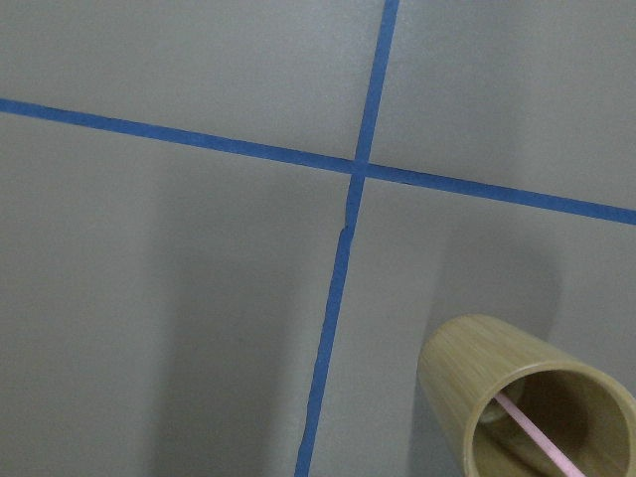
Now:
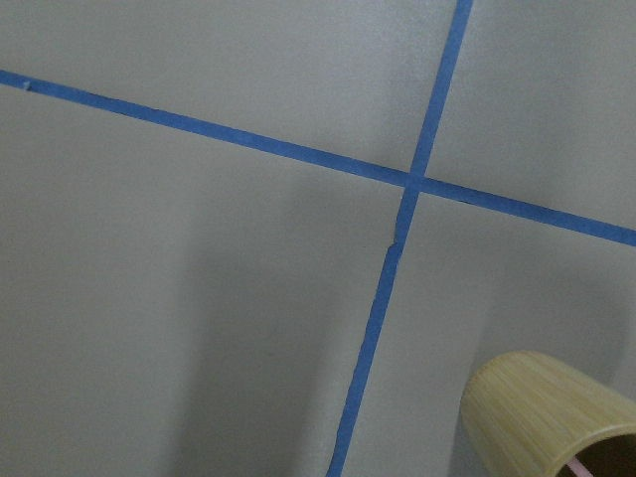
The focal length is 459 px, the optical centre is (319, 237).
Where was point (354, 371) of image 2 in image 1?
[318, 347]
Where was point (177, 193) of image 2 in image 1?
[138, 196]
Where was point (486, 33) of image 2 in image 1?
[414, 25]
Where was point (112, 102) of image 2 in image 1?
[68, 114]
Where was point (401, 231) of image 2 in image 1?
[351, 214]
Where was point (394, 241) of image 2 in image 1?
[345, 225]
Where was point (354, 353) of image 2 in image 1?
[316, 331]
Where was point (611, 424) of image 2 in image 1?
[526, 365]
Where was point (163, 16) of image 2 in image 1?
[110, 28]
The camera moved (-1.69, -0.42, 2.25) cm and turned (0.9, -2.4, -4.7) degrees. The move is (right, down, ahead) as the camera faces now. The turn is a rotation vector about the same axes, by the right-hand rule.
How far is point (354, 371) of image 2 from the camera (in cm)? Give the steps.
Match in image 1: (318, 347)
Lens distortion: small
Corrected for the turn = (318, 347) rotated by (-0.9, 2.4, 4.7) degrees = (328, 355)
Disparity in x = 328 − 354 = -26 px
Pixels from centre = 328 − 319 = 9 px
Depth = (focal length × move right − pixels from centre × move ahead) ÷ disparity = (459 × (-1.69) − 9 × 2.25) ÷ (-26) = (-775.71 − 20.25) ÷ (-26) = -795.96 ÷ (-26) = 30.6 cm
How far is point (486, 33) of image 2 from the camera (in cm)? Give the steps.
Match in image 1: (414, 25)
Lens distortion: small
Corrected for the turn = (414, 25) rotated by (-0.9, 2.4, 4.7) degrees = (450, 41)
Disparity in x = 450 − 486 = -36 px
Pixels from centre = 450 − 319 = 131 px
Depth = (focal length × move right − pixels from centre × move ahead) ÷ disparity = (459 × (-1.69) − 131 × 2.25) ÷ (-36) = (-775.71 − 294.75) ÷ (-36) = -1070.46 ÷ (-36) = 29.7 cm
